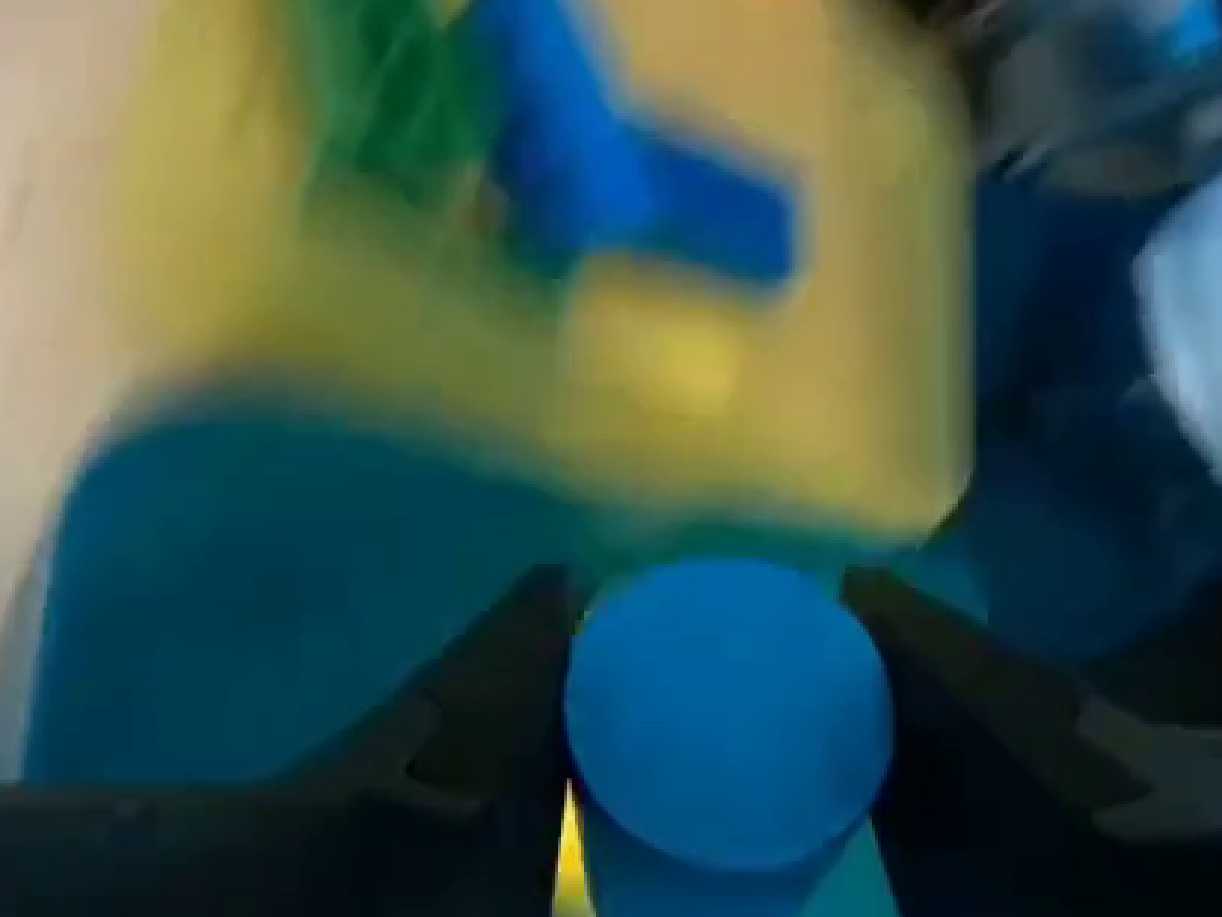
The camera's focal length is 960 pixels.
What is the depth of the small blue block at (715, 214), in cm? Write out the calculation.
Actual size ≈ 3.0 cm
Edge pixels: (699, 265), (735, 158)
Apparent size = √((735 - 699)² + (265 - 158)²) = 113 px
Depth = focal length × actual size / apparent size = 960 × 3.0 / 113 = 25.5 cm
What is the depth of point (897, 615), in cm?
9.0
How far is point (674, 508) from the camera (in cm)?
25.3
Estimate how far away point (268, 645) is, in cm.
17.4
